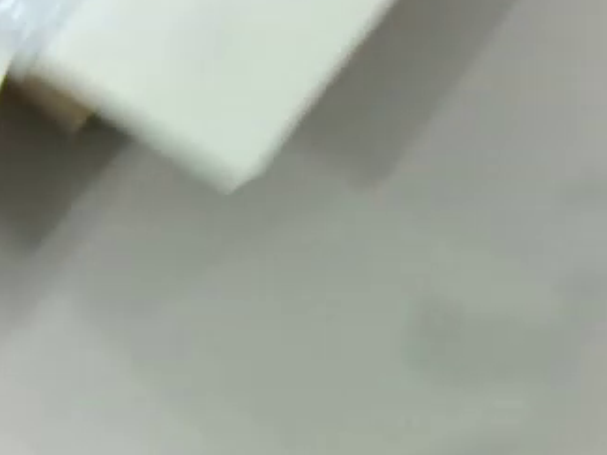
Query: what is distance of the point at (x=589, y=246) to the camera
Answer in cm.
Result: 40.8 centimeters
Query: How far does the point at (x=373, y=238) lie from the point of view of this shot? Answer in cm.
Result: 40.7 centimeters
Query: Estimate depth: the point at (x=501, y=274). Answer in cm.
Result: 40.4 centimeters
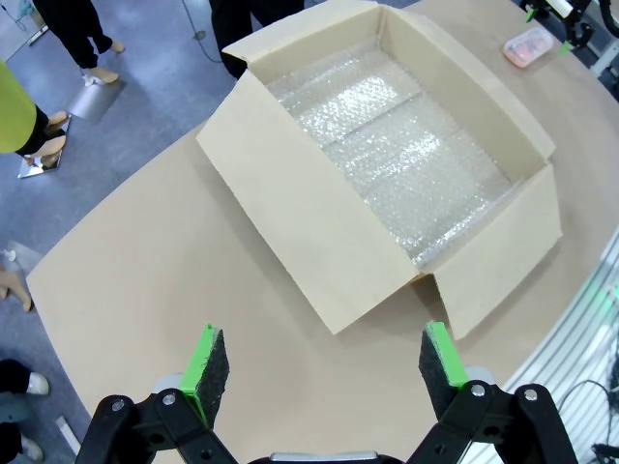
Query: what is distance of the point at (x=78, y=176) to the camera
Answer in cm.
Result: 147.0 centimeters
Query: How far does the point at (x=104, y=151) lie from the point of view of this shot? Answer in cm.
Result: 150.1 centimeters
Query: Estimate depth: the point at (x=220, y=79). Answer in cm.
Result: 159.5 centimeters
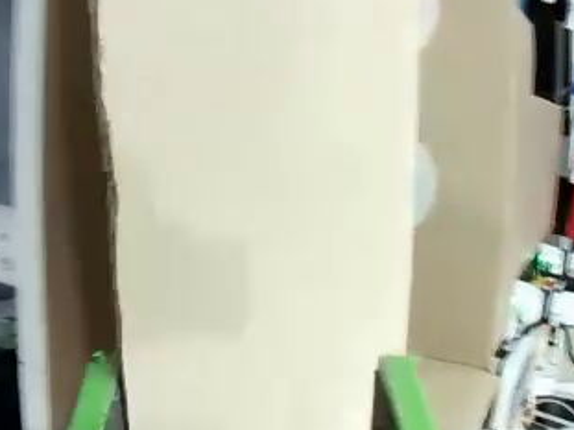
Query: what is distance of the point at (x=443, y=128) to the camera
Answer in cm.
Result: 53.5 centimeters
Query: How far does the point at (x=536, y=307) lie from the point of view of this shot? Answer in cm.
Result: 234.3 centimeters
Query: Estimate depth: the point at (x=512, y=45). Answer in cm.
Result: 50.6 centimeters
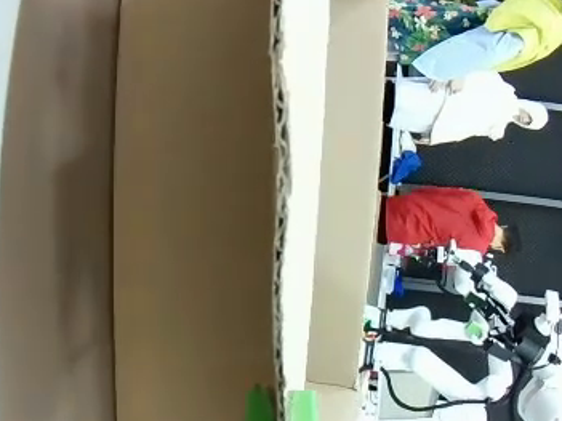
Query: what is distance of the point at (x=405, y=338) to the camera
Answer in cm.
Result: 315.4 centimeters
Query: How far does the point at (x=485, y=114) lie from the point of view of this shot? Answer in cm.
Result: 319.3 centimeters
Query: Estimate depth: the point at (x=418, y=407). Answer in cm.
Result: 221.8 centimeters
